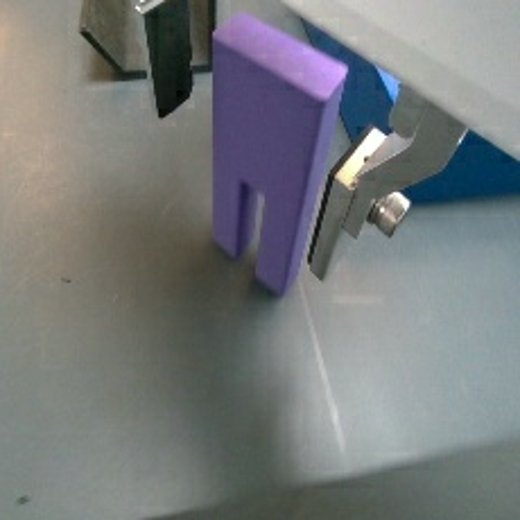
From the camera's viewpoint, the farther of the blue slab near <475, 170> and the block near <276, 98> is the blue slab.
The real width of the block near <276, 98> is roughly 5.4 cm.
